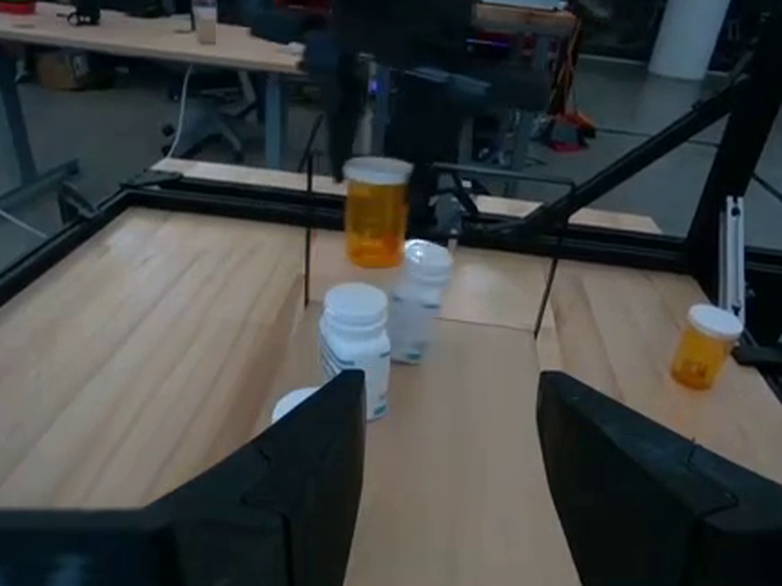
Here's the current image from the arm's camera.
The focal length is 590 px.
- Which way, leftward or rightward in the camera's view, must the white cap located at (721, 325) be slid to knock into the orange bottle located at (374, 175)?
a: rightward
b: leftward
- b
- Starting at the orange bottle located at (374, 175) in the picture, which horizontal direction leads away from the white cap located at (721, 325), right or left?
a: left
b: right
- a
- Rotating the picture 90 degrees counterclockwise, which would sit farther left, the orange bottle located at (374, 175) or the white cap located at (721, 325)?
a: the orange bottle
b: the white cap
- a
